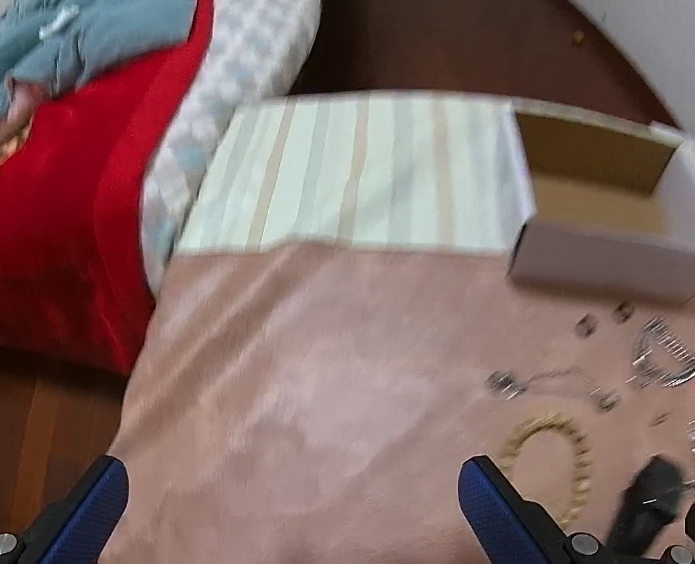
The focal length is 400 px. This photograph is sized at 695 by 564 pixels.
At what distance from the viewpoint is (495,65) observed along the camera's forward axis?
3.896 ft

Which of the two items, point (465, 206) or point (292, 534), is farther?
point (465, 206)

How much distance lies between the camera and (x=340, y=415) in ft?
0.829

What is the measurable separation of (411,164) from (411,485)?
0.871 feet

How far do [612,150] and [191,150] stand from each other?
0.404 m

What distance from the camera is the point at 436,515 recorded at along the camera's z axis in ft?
0.698

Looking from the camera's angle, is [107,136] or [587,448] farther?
[107,136]

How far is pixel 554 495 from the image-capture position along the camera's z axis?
207 millimetres

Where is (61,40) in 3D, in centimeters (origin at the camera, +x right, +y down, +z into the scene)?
(-47.6, -46.5, 49.0)

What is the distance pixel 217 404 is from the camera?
264 millimetres

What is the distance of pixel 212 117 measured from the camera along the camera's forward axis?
0.413 m

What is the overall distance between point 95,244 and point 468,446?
0.371m

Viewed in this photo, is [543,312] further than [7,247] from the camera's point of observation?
No

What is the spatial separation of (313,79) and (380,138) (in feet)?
3.370

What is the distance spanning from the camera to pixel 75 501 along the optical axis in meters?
0.067

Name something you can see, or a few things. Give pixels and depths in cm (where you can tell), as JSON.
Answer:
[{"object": "wooden bead bracelet", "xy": [556, 460]}, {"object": "bed", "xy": [39, 172], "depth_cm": 37.3}, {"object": "open cardboard box", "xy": [609, 225]}, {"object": "black smartwatch", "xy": [645, 503]}]

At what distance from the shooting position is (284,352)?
0.279 m

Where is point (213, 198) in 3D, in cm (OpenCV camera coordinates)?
(-12.6, -8.3, 36.8)
